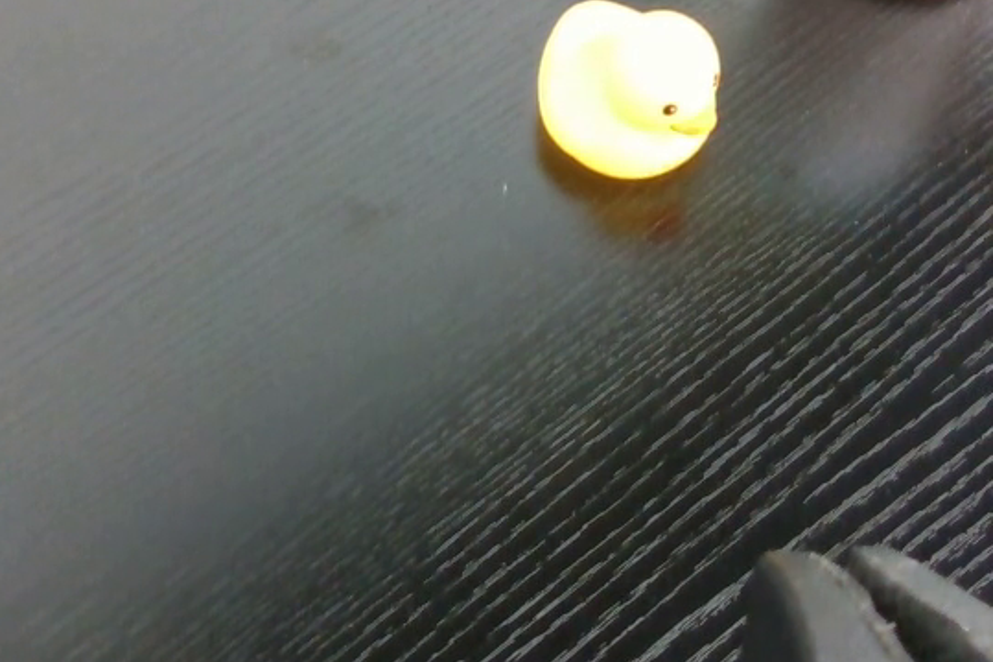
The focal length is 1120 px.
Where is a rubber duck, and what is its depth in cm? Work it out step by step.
Location: (627, 85)
Opposite edges: (615, 177), (640, 11)
Size in pixels = sqrt((640 - 615)**2 + (177 - 11)**2) = 168 px
Real size ~ 4.4 cm
Depth = focal length * real size / size in pixels = 1120 * 4.4 / 168 = 29.3 cm
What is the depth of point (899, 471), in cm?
27.4
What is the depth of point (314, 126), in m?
0.33
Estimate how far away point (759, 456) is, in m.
0.28
